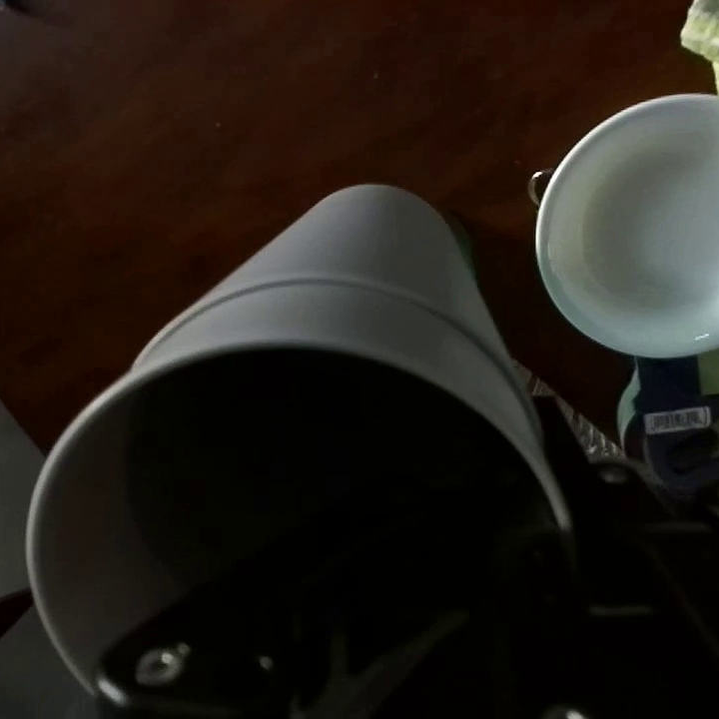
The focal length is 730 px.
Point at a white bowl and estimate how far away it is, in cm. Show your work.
Pixel: (681, 201)
Edge pixels: (678, 95), (678, 356)
Size in the image = 356 - 95 = 261 px
Real size ≈ 13.4 cm
Distance = focal length × real size / size in the image = 730 × 13.4 / 261 = 37.5 cm
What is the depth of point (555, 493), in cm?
11.1
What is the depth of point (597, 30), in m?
0.396
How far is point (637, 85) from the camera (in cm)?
40.2
